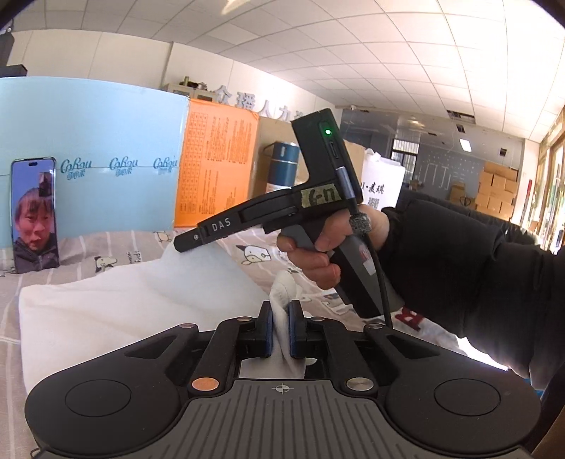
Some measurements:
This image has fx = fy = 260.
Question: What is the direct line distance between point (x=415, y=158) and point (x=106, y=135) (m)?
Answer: Best guess: 6.77 m.

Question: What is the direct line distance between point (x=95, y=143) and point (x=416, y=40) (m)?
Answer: Best guess: 3.27 m.

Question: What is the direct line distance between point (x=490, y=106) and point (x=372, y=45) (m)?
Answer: Best guess: 2.18 m.

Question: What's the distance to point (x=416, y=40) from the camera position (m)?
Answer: It's 2.02 m away.

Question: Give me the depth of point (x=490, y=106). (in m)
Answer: Close to 2.76 m.

